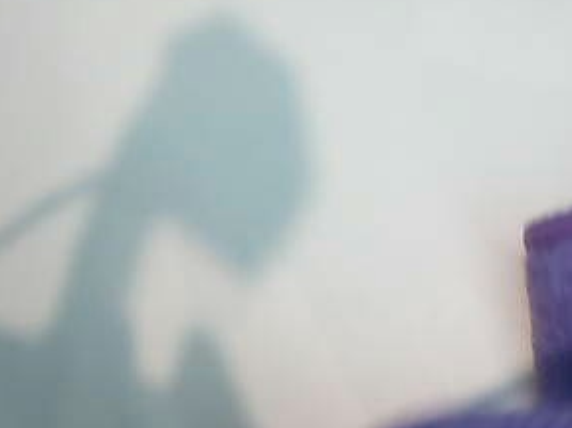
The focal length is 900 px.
Query: Checking: how far is point (x=327, y=363) from my camera right now?
Result: Around 19.7 cm
Query: Checking: how far is point (x=145, y=163) from my camera right now?
Result: Around 22.8 cm
Query: Checking: how far is point (x=406, y=86) from my camera right now?
Result: Around 19.7 cm
Query: Checking: how far is point (x=456, y=373) from my camera right now?
Result: Around 18.3 cm
Query: Checking: how far is point (x=410, y=189) from my camera right now?
Result: Around 19.3 cm
Query: Checking: how far is point (x=232, y=308) from my camera right now?
Result: Around 21.1 cm
Query: Depth of point (x=284, y=179) from the viewer?
Result: Around 20.8 cm
